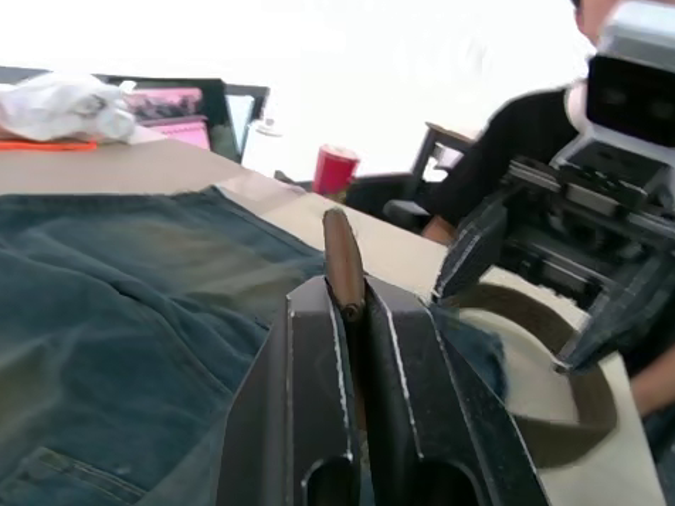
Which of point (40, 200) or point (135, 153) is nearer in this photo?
point (40, 200)

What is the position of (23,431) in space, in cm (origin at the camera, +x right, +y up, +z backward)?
(-13.4, -7.6, -22.6)

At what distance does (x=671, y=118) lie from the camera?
0.709 feet

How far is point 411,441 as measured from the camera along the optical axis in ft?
0.201

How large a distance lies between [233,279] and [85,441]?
212 millimetres

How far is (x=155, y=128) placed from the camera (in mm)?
945

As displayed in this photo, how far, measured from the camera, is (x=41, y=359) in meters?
0.272

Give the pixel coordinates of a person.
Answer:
[536,138]

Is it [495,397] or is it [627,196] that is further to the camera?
[627,196]

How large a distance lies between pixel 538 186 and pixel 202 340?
202 millimetres

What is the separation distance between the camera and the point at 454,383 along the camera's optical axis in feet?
0.224

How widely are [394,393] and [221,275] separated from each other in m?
0.379

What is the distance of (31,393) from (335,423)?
24.0cm

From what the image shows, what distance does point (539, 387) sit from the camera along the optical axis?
16.37 inches

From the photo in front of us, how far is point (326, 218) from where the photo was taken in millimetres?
101

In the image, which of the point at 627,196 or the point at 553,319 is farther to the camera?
the point at 553,319

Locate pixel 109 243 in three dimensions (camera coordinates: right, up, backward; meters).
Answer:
(-0.180, 0.008, -0.427)

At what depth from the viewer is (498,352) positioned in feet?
1.335
